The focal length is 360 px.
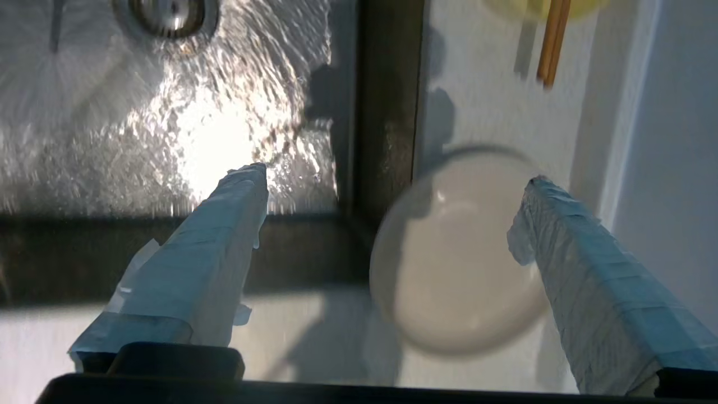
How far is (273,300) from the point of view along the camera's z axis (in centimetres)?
33.6

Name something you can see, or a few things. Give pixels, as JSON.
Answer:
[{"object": "white round plate", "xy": [458, 264]}]

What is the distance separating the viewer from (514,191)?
1.116 ft
